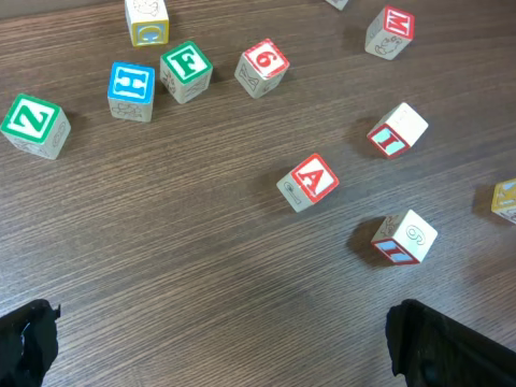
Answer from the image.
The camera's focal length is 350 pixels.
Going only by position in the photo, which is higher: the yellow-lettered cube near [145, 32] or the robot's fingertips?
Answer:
the yellow-lettered cube near [145, 32]
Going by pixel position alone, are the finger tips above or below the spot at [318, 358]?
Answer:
above
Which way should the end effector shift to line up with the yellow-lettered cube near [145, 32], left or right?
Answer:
left
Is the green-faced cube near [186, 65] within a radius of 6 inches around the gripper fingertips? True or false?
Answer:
false
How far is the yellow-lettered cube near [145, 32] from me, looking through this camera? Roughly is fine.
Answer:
11 inches
